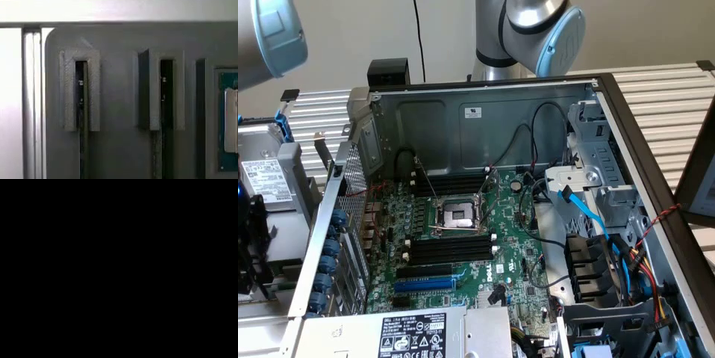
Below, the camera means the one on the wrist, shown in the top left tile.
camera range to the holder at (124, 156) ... 17.4 cm
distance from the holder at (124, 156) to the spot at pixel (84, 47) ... 5.6 cm
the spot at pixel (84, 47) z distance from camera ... 17.3 cm
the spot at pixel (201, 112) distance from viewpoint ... 17.5 cm
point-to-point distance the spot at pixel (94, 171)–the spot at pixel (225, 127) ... 6.3 cm
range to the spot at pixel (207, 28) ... 18.6 cm
